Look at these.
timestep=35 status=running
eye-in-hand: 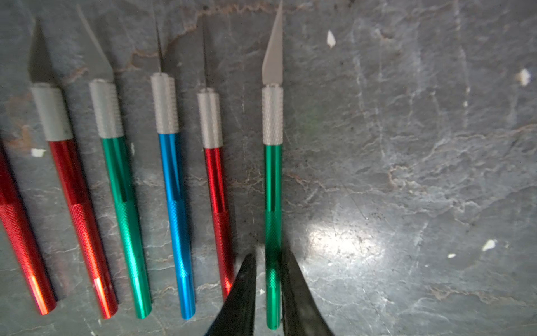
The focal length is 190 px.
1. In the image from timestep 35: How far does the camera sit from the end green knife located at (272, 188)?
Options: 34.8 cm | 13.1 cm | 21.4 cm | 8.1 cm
8.1 cm
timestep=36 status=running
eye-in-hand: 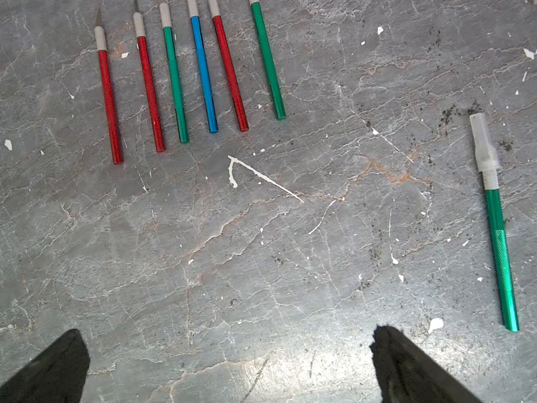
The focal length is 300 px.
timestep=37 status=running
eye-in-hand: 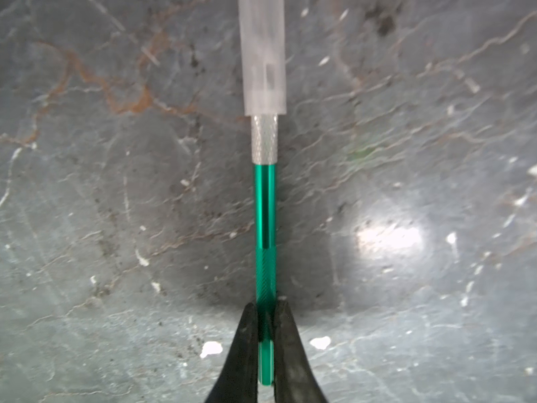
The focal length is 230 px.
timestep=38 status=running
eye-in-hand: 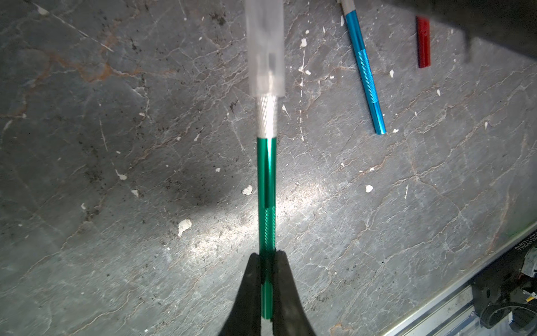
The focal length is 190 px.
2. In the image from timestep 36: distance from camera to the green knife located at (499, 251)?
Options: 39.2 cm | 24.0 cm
24.0 cm
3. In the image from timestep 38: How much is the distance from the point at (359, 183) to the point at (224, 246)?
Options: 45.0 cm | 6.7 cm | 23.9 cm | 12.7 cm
12.7 cm
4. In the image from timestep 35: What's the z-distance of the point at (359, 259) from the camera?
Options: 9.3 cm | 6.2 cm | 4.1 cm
9.3 cm
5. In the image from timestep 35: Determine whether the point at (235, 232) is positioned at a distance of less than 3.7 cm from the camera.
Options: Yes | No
No
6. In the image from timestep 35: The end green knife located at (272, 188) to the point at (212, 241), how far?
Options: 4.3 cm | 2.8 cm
4.3 cm
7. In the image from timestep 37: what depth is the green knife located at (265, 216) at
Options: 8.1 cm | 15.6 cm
8.1 cm
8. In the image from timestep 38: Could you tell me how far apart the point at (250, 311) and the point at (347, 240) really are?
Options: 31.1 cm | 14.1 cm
14.1 cm
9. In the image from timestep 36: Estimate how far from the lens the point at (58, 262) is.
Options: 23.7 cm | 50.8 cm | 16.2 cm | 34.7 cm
23.7 cm
